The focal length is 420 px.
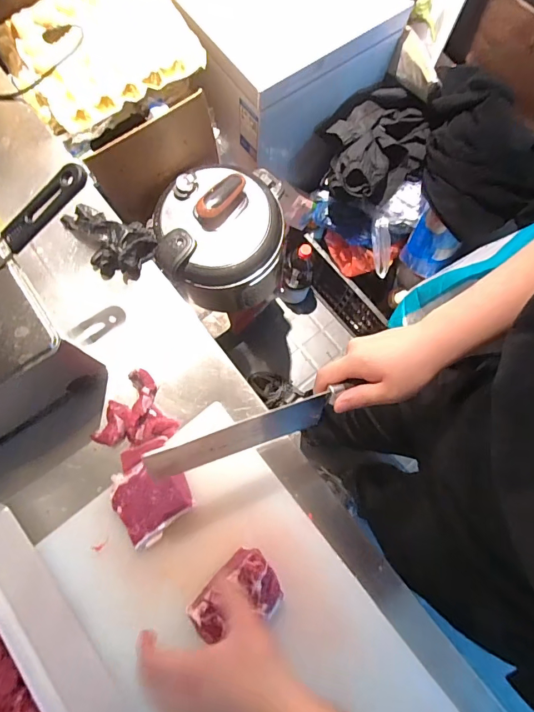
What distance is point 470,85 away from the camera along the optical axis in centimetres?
82.0

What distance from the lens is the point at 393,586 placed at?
1.842ft

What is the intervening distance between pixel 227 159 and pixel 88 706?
1128 mm

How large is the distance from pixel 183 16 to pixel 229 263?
0.469 m

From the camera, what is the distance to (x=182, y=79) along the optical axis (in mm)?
739

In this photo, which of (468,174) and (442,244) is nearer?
(468,174)

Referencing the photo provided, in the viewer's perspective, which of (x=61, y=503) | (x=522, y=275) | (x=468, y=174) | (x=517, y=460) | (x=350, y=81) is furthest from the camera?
(x=350, y=81)

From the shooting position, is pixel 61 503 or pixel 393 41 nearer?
pixel 61 503

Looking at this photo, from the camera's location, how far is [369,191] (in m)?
0.910

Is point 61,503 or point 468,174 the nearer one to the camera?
point 61,503

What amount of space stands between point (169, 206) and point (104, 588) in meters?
0.639

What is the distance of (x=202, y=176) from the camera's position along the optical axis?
806 millimetres

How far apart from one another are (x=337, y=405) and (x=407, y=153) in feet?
2.455

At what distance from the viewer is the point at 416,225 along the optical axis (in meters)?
1.001

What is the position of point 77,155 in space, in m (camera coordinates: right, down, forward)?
(-0.358, -0.380, 0.752)

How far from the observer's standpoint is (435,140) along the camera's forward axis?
0.854 metres

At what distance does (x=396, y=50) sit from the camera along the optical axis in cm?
84.9

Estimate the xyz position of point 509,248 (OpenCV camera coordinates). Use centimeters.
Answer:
(44.8, -20.2, 78.3)

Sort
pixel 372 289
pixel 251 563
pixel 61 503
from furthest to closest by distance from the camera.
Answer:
pixel 372 289
pixel 61 503
pixel 251 563

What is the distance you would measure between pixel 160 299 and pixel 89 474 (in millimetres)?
268

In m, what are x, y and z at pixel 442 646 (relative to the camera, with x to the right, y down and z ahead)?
(0.214, 0.355, 0.553)

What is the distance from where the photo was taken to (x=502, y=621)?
18.19 inches

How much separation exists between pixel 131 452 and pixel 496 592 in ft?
1.450
